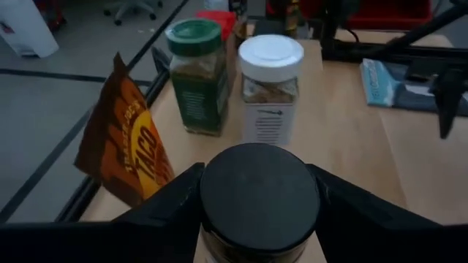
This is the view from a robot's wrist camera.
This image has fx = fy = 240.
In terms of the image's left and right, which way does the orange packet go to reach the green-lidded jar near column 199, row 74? right
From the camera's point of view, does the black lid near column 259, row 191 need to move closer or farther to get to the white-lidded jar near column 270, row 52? farther
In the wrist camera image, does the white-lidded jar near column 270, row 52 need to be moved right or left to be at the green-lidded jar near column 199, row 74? left
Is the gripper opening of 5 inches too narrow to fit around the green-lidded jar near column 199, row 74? no
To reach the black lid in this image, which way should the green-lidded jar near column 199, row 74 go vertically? down
